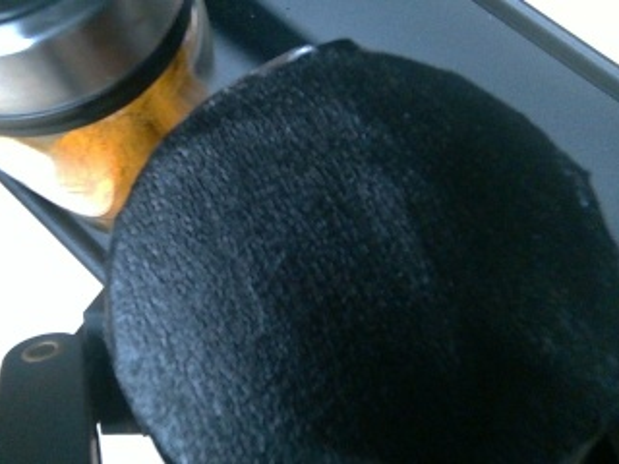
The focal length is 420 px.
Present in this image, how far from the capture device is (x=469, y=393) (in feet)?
0.188

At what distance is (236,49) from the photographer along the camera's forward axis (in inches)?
7.90

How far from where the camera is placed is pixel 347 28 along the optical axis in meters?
0.210

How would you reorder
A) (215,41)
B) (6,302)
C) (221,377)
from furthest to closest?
(215,41) > (6,302) > (221,377)

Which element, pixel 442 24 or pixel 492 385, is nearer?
pixel 492 385

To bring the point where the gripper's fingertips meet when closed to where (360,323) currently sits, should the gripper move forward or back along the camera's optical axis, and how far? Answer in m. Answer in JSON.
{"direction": "back", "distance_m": 0.056}

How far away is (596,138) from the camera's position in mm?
211

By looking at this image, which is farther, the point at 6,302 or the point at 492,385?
the point at 6,302

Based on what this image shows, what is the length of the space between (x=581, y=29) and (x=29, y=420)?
11.21 inches

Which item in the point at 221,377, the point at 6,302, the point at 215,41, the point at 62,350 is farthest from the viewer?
the point at 215,41

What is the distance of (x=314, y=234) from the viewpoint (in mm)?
58

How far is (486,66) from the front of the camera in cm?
21.4

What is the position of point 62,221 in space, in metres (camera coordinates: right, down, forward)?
(-0.113, -0.005, 0.181)

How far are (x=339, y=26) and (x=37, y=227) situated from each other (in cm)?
17.4

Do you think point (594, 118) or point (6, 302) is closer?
point (6, 302)

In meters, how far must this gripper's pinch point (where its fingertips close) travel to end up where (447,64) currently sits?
0.151

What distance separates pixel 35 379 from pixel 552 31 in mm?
256

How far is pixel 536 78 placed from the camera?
0.215m

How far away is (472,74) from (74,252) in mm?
207

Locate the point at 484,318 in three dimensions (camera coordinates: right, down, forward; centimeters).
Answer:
(2.3, 1.1, 5.8)

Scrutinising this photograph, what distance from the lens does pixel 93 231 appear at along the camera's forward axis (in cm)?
18.0

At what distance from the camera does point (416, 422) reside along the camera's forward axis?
5.6cm

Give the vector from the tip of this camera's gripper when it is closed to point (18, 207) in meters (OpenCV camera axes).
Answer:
(-0.133, -0.020, 0.070)

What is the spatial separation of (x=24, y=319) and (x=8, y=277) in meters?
0.021

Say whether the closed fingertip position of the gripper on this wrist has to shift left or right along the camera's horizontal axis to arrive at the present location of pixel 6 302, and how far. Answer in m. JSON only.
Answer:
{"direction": "left", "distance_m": 0.132}

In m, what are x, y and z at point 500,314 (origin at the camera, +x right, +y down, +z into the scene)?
(0.025, 0.011, 0.059)

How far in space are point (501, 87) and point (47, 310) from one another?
0.773ft
